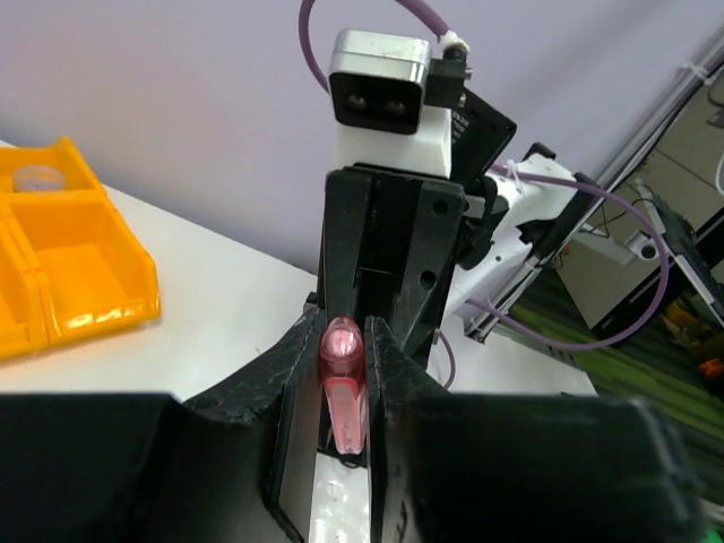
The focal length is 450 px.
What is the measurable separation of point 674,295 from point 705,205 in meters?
0.746

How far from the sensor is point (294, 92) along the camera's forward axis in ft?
2.152

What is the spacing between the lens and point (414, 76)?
0.179m

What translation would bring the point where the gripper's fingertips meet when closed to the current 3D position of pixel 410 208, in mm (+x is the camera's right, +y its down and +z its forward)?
(29, -48, 61)

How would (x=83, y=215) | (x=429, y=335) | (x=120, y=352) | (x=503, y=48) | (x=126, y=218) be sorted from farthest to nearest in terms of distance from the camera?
(x=126, y=218) > (x=503, y=48) > (x=83, y=215) > (x=120, y=352) > (x=429, y=335)

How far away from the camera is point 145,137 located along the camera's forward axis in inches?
27.96

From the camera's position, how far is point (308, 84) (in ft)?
2.128

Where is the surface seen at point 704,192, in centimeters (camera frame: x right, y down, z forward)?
(219.8, -53.2, 282.2)

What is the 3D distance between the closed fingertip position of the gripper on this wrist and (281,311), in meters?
0.547

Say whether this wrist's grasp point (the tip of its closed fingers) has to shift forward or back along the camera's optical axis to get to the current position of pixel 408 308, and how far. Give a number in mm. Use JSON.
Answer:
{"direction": "forward", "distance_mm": 51}

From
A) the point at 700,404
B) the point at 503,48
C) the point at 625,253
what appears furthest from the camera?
the point at 700,404

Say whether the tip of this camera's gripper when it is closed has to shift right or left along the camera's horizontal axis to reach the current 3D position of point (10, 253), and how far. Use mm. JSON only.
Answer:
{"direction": "left", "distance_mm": 351}

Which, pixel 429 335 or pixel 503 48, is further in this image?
pixel 503 48

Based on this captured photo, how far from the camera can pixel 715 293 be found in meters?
0.598

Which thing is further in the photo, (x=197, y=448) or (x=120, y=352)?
(x=120, y=352)

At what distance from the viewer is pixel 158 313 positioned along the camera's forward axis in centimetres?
53.4

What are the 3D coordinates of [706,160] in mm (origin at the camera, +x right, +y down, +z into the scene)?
(2249, -755, 2869)

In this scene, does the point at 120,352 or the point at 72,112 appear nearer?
the point at 120,352

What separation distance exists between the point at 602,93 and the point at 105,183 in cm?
80.2

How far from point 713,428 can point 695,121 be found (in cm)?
208.4

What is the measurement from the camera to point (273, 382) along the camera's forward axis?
0.087m

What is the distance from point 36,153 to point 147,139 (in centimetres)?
15.3

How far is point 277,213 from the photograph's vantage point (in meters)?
0.773

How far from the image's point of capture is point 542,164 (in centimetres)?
47.8

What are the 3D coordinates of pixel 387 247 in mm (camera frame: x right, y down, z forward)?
(12, -14, 212)

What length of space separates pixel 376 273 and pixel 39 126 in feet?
2.519

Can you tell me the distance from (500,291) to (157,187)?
633mm
